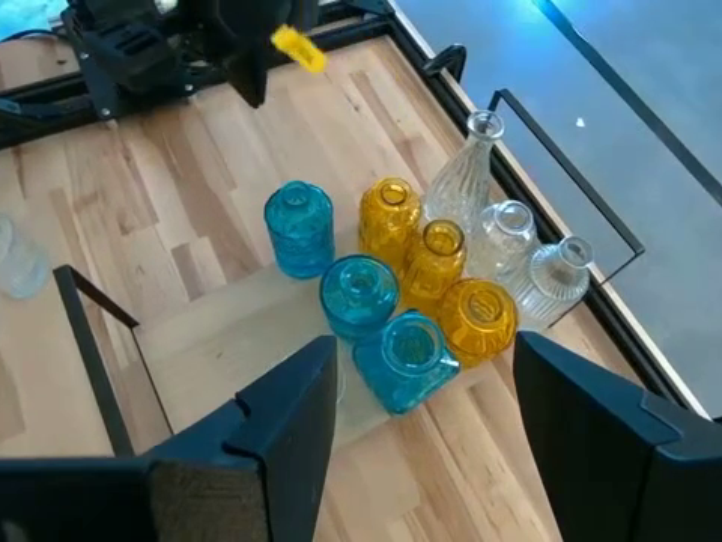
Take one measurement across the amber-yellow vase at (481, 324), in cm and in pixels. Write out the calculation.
True size ≈ 6.7 cm
Opposite edges: (460, 282), (496, 354)
Size in pixels = √((496 - 460)² + (354 - 282)²) = 80 px
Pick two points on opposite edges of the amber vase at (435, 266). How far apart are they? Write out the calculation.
True size ≈ 5.2 cm
Opposite edges: (406, 255), (459, 276)
Size in pixels = √((459 - 406)² + (276 - 255)²) = 57 px
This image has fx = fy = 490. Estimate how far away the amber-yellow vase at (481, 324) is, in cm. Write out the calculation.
Depth = focal length × true size / size in pixels = 490 × 6.7 / 80 = 41.0 cm
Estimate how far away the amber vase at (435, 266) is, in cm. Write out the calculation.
Depth = focal length × true size / size in pixels = 490 × 5.2 / 57 = 44.7 cm
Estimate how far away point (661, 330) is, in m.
1.501
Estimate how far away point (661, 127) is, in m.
1.876
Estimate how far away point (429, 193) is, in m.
0.539
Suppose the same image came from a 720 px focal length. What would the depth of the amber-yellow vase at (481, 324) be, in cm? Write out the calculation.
Depth = focal length × true size / size in pixels = 720 × 6.7 / 80 = 60.3 cm
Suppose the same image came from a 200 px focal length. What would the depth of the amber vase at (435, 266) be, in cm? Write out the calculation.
Depth = focal length × true size / size in pixels = 200 × 5.2 / 57 = 18.2 cm
